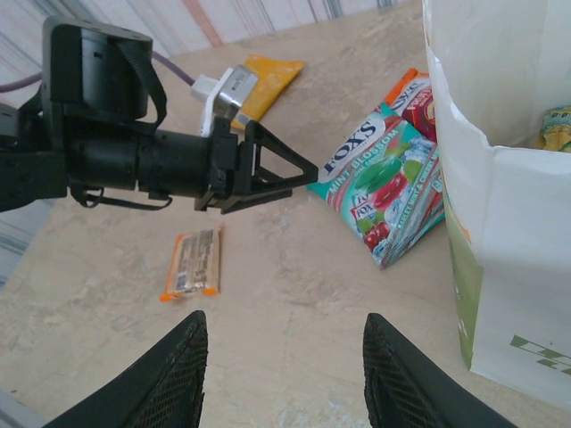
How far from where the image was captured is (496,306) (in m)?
0.150

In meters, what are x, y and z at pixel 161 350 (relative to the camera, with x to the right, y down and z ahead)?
(-0.026, 0.029, 0.073)

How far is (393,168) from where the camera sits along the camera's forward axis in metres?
0.353

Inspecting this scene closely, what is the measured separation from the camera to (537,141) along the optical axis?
0.930 ft

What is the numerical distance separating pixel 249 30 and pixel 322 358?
24.17 inches

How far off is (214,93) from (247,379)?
0.921ft

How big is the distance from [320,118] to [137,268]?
0.340 meters

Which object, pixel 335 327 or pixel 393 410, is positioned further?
pixel 335 327

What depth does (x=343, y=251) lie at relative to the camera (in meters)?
0.382

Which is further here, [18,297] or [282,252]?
[18,297]

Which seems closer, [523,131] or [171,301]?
[523,131]

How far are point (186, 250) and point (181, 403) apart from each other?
400 millimetres

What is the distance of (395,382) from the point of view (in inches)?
2.90

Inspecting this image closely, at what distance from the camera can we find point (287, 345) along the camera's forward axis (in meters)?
0.356

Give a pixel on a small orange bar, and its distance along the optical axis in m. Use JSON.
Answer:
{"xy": [193, 262], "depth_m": 0.445}

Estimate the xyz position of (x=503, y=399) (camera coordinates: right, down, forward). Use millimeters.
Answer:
(167, 142, 264)

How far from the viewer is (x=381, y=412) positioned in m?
0.085

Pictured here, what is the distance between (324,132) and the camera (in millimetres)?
481
